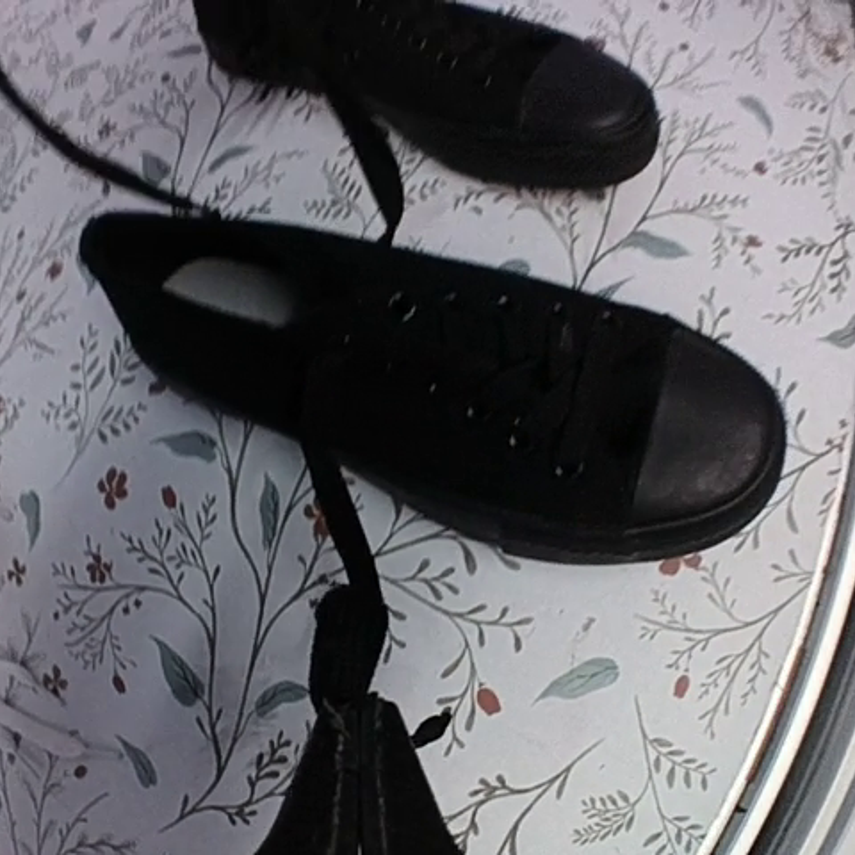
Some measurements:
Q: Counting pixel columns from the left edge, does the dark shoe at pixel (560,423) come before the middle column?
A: No.
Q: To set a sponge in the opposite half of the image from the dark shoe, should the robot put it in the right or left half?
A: Left.
